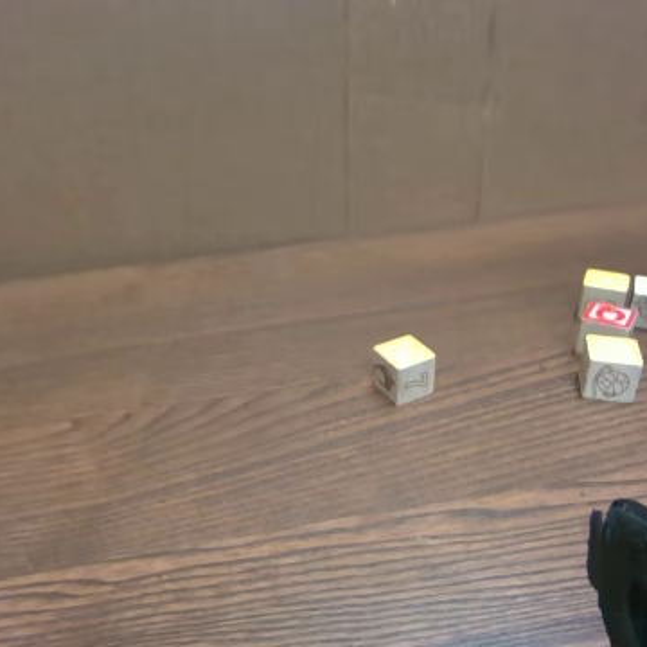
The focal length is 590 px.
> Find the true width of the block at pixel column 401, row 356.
3.9 cm
